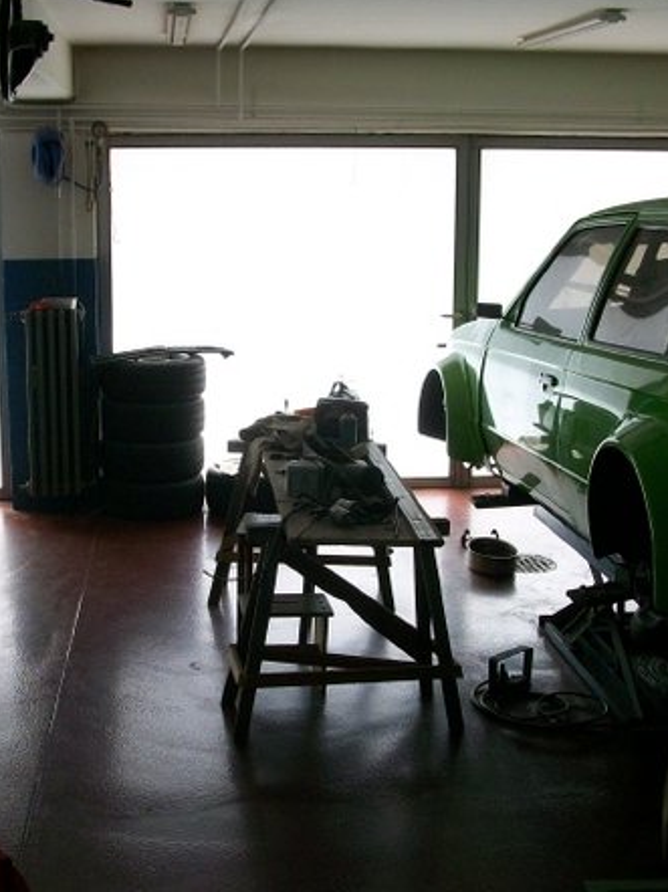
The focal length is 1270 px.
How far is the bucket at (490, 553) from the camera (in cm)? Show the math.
Opposite edges: (467, 555), (518, 555)
Physical span ≈ 23.0 cm
Span in pixels = 518 − 467 = 51 px
Depth = focal length × physical span / span in pixels = 1270 × 23.0 / 51 = 572.7 cm
